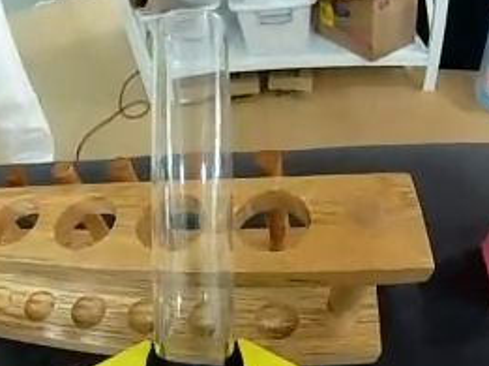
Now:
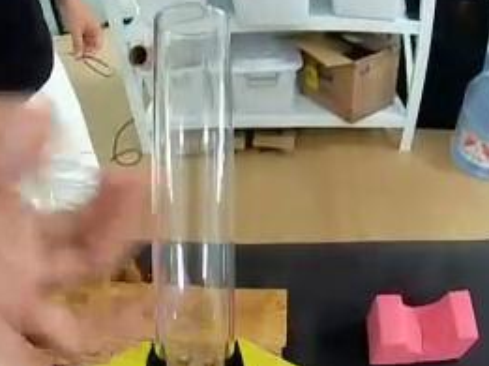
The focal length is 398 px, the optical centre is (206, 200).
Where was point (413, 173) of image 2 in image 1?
[438, 114]
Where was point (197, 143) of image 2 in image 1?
moved
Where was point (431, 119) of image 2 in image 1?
[453, 60]
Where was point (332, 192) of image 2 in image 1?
[356, 134]
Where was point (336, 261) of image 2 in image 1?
[424, 168]
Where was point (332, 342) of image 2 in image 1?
[442, 282]
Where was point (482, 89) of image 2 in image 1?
out of view
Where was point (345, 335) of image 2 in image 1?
[457, 270]
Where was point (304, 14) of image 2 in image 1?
out of view
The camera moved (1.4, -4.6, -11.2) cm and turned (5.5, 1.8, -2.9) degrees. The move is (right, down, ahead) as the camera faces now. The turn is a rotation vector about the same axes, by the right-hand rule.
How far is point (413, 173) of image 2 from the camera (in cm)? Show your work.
Same point in image 1: (438, 114)
Lens distortion: too large to triangulate
Estimated depth ~ 144.8 cm
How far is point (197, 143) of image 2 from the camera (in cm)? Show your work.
Same point in image 1: it moved, so can't triangulate
Estimated depth ~ 12.2 cm
